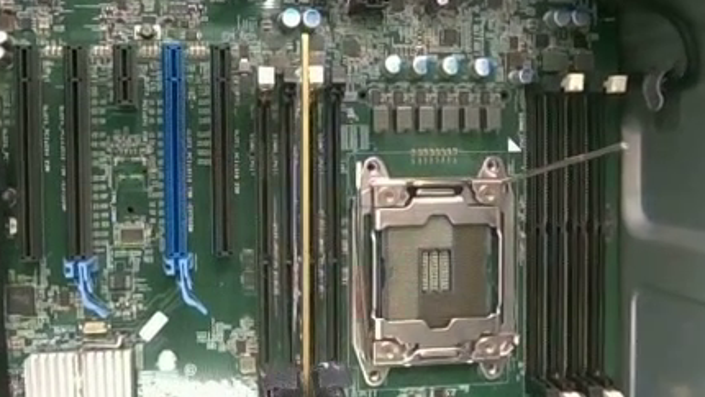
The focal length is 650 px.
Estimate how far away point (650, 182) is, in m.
0.29
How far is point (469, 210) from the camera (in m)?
0.29
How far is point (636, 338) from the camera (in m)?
0.30
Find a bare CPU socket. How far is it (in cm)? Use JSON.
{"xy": [436, 261], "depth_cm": 29.1}
